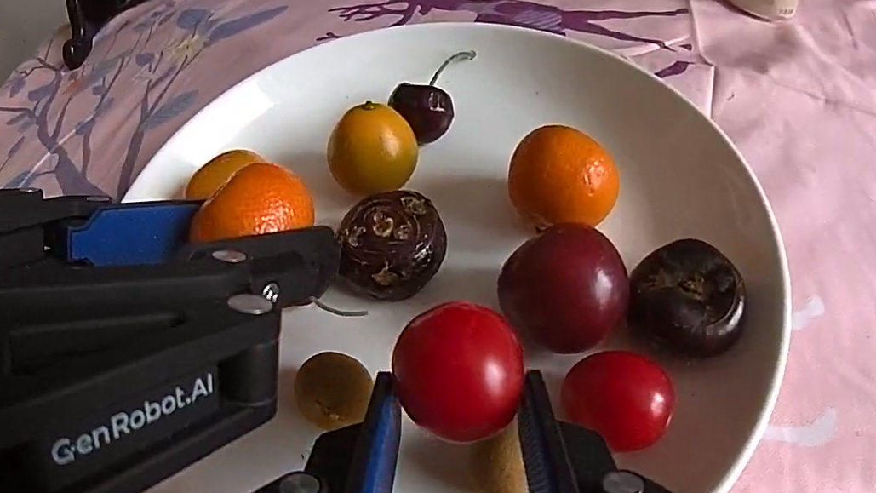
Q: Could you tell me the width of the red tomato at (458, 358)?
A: About 1 inch.
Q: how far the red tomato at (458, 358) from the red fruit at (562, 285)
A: About 2 inches.
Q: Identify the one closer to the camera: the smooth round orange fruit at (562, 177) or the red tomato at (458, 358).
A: The red tomato.
